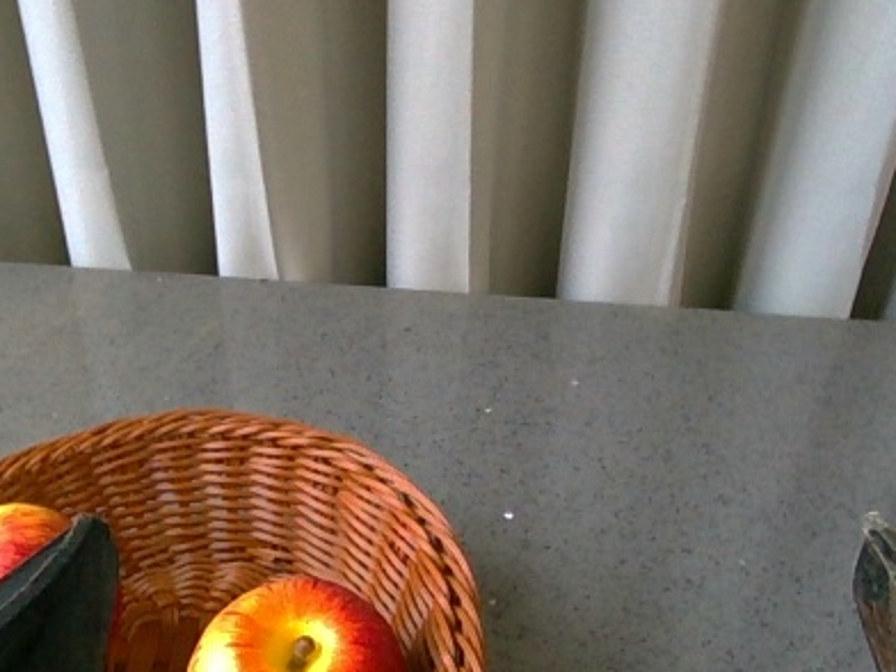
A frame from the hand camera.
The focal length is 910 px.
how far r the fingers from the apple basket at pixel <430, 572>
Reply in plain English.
The apple basket at pixel <430, 572> lies roughly 24.1cm from the fingertips.

